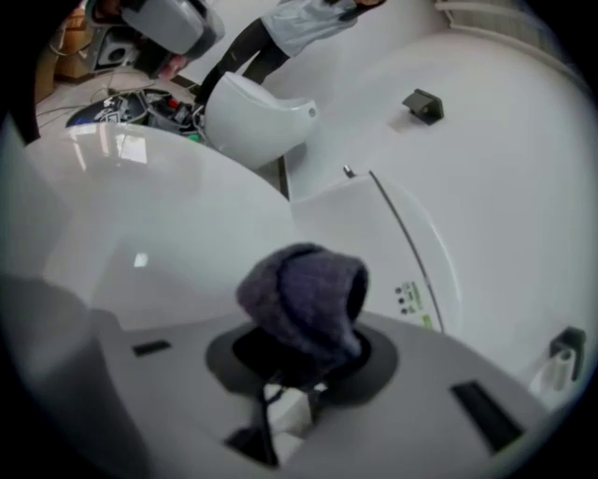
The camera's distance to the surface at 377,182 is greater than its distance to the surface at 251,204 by 6 cm.
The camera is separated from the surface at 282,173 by 117 cm.
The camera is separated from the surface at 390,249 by 21 cm.
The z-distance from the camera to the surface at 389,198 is 23 cm.
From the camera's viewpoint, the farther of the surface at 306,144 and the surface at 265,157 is the surface at 306,144.
